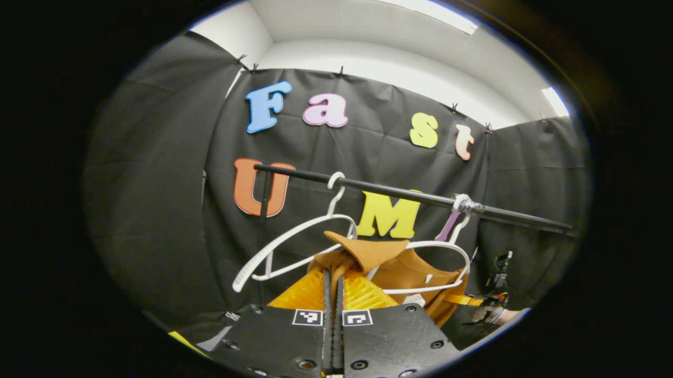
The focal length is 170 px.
Query: depth from camera for the black metal rail at [399, 195]
In centimetres, please. Answer in a sentence.
Result: The black metal rail at [399, 195] sits about 23.8 centimeters away.
Query: Which sits closer to the camera, point [206, 264] or point [423, 82], in this frame? Answer in a sentence.
Result: Pretty sure it's point [206, 264].
Query: the camera and point [328, 130] more than 100 centimeters apart? True or false?
Result: False
